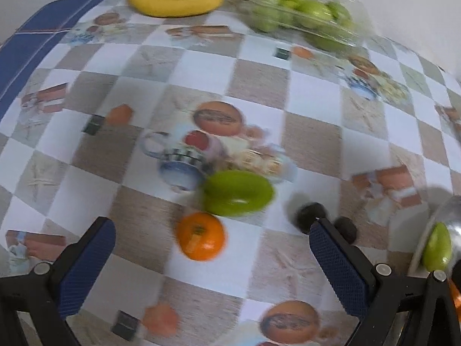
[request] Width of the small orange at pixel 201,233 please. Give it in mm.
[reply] 34 millimetres
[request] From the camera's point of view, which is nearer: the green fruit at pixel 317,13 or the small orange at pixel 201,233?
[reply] the small orange
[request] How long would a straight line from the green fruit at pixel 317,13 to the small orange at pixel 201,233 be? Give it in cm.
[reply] 30.5 centimetres
